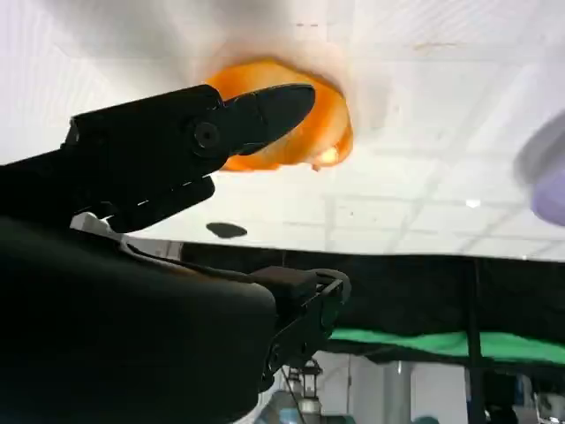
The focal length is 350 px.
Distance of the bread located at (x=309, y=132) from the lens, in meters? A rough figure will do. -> ~0.20 metres.
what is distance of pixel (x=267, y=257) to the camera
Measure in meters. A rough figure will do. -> ~0.77 metres.
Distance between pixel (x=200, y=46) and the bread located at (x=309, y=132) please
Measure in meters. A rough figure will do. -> ~0.08 metres.
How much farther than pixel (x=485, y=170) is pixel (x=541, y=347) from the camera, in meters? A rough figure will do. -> ~0.46 metres.
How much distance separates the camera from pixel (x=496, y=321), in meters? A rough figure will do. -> ~0.72 metres.
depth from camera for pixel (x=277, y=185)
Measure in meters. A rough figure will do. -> ~0.34 metres.
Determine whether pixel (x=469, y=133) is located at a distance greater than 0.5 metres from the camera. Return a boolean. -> False
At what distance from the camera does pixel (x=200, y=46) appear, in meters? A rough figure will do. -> ~0.19 metres.
